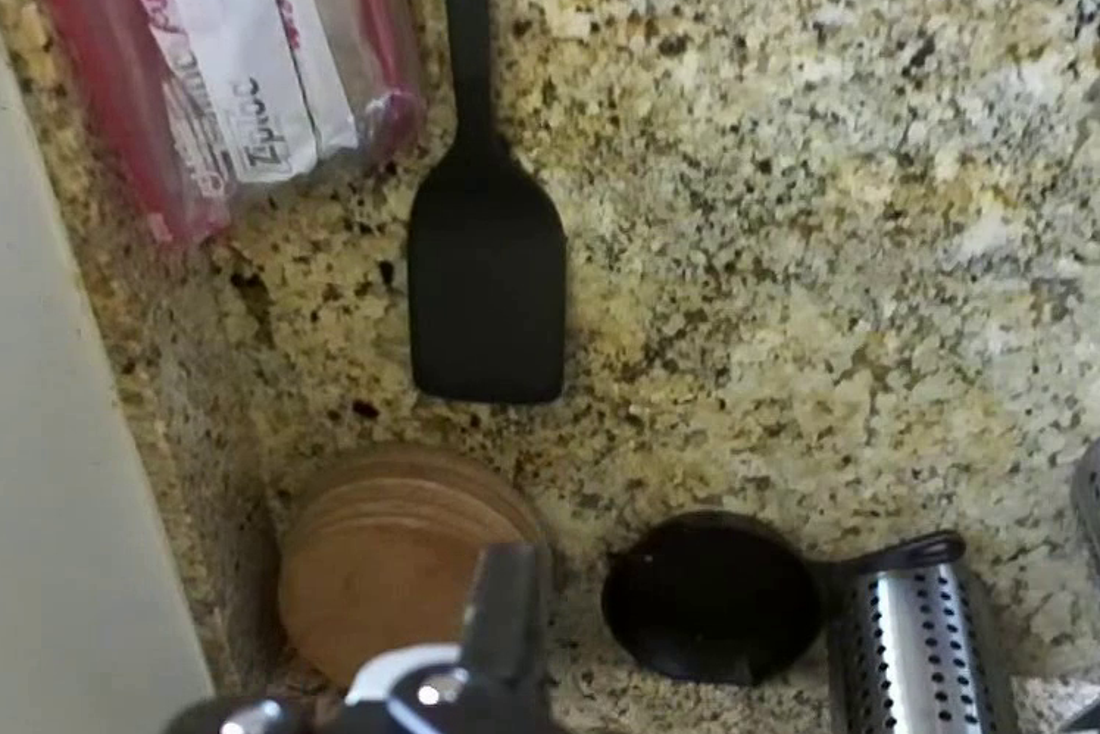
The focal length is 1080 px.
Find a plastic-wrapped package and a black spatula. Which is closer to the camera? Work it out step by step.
Plastic-wrapped package: at (247, 63), depth ~ 54.7 cm
Black spatula: at (483, 225), depth ~ 65.0 cm
Comparison: 54.7 < 65.0
Closer: plastic-wrapped package
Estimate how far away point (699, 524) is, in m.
0.749
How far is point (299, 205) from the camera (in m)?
0.657
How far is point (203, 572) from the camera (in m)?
0.715
